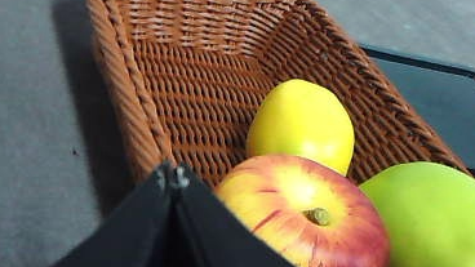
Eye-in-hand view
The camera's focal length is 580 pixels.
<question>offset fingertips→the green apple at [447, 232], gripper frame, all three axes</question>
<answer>right 10.9 centimetres, down 7.5 centimetres and forward 9.2 centimetres</answer>
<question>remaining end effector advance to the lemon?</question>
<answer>16.2 centimetres</answer>
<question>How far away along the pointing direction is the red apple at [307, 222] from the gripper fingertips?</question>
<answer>7.6 centimetres</answer>
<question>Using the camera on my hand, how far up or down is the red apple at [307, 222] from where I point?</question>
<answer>down 5.9 centimetres</answer>
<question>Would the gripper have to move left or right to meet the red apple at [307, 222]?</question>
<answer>right</answer>
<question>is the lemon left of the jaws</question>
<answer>nope</answer>
